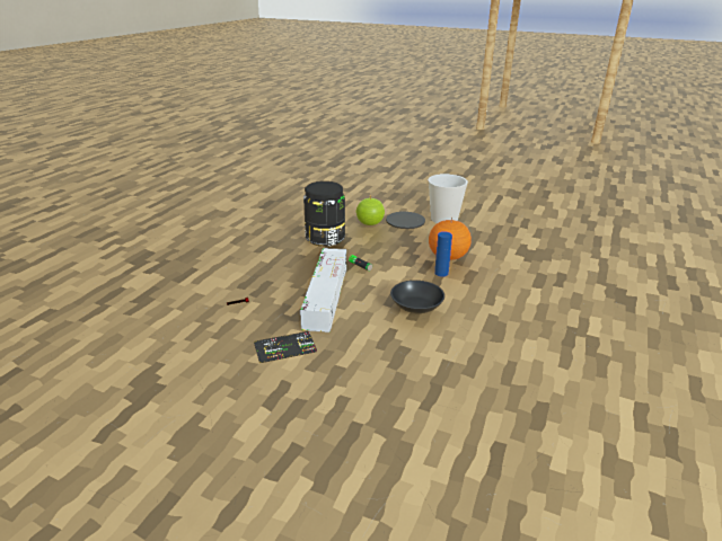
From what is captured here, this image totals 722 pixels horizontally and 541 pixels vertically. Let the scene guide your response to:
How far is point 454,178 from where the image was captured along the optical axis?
1203 mm

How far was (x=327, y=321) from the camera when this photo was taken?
2.719 ft

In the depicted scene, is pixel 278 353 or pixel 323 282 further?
pixel 323 282

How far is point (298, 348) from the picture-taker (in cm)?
80.1

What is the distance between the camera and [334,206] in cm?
105.1

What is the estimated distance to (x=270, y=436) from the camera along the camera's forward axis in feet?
2.141

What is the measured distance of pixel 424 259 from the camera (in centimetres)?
104.8

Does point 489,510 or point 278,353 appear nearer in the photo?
point 489,510

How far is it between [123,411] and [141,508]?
6.21 inches

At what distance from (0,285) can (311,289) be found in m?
0.560

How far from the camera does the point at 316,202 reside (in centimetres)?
104.5

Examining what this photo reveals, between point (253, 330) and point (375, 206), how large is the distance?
0.433 m

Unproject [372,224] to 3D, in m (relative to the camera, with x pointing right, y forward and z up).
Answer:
(0.026, 1.170, 0.099)

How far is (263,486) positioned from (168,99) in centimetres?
203.6

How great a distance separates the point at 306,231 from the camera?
1.096 metres

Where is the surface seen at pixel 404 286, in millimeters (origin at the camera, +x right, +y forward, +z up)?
(74, 925, -28)

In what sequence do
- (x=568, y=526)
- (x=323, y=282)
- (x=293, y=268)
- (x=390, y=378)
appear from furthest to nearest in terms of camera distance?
1. (x=293, y=268)
2. (x=323, y=282)
3. (x=390, y=378)
4. (x=568, y=526)

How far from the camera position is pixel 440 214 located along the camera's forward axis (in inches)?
46.39

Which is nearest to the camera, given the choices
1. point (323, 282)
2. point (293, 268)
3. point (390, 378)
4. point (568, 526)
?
point (568, 526)

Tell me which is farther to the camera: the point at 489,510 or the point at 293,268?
the point at 293,268

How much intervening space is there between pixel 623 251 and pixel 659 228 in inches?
6.75

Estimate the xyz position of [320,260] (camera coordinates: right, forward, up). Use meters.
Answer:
(-0.071, 0.959, 0.017)

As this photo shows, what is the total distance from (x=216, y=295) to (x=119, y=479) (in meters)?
0.381
